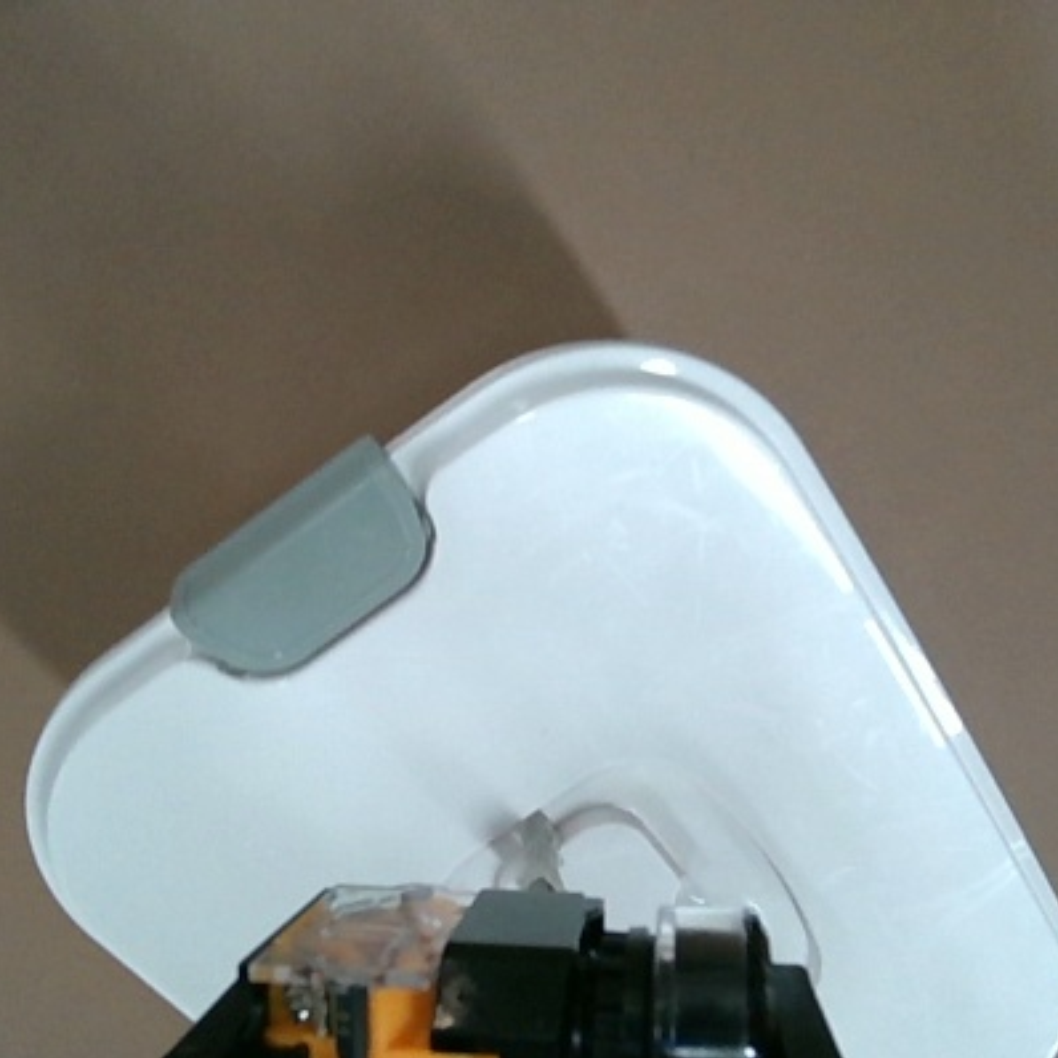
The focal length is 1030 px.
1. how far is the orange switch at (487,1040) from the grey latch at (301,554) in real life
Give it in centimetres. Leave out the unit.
14.8
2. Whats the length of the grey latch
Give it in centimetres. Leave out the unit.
6.6
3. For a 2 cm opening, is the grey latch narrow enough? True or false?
false
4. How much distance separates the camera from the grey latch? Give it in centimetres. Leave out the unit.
24.4
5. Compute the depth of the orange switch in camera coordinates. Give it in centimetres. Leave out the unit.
12.6
